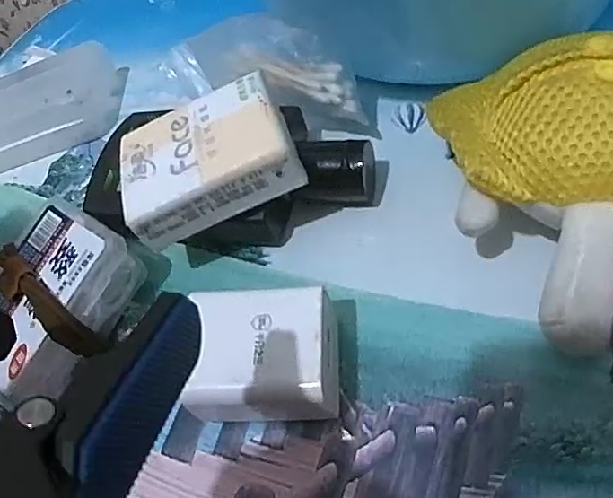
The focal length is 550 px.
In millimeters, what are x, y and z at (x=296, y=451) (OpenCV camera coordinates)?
(-5, 63, 164)

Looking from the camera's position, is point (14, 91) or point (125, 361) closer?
point (125, 361)

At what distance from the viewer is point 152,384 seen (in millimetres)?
99

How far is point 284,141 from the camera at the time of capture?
0.585 ft

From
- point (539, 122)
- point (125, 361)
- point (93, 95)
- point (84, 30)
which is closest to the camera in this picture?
point (125, 361)

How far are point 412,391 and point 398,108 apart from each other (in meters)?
0.132

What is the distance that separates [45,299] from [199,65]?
131 millimetres

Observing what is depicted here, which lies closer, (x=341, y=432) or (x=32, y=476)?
(x=32, y=476)

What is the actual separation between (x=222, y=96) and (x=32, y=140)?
149mm

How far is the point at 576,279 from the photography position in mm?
139

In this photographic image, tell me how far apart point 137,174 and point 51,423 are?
0.126 metres

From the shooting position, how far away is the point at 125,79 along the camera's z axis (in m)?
0.317

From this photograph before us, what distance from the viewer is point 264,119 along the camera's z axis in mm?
183

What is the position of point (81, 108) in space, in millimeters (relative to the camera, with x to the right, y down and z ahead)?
(-121, -68, 266)

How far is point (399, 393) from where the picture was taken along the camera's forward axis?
0.167 metres

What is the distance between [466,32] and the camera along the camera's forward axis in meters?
0.196

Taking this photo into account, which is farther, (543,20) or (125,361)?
(543,20)

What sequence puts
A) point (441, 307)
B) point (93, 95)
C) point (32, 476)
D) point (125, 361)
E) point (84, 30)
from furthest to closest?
point (84, 30) > point (93, 95) > point (441, 307) > point (125, 361) > point (32, 476)

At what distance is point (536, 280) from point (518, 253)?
1.3cm

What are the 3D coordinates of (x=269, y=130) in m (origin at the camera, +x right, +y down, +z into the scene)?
(-0.013, -0.039, 0.180)

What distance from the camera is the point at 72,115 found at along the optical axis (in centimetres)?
26.9

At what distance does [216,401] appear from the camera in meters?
0.155

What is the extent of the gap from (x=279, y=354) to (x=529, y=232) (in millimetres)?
99
